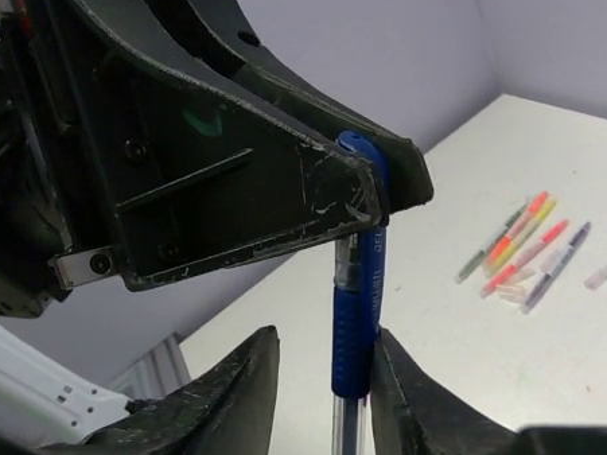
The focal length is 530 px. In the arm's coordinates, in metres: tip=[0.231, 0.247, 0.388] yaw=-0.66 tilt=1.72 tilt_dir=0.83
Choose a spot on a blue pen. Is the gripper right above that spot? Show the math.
Blue pen: at (361, 255)
Where the gripper would land: (321, 338)
Error right in the picture ≈ 0.025 m
Error up in the picture ≈ -0.006 m, after correcting for the viewing angle (in raw pixels, the point is above the landing spot)
Picture right, in the arm's axes = (cos(yaw), sin(yaw)) = (cos(-0.66), sin(-0.66)) = (0.790, -0.613)
Picture up, in the arm's axes = (-sin(yaw), cos(yaw)) = (0.613, 0.790)
Move = error right × picture right + error up × picture up = 0.025 × (0.790, -0.613) + (-0.006) × (0.613, 0.790) = (0.016, -0.020) m
Target = tip + move = (0.231, 0.247) + (0.016, -0.020) = (0.247, 0.227) m
Distance to move = √(0.016² + (-0.020)²) = 0.026 m
Lined up (within 0.02 m)? 0.026 ≥ 0.02, so no
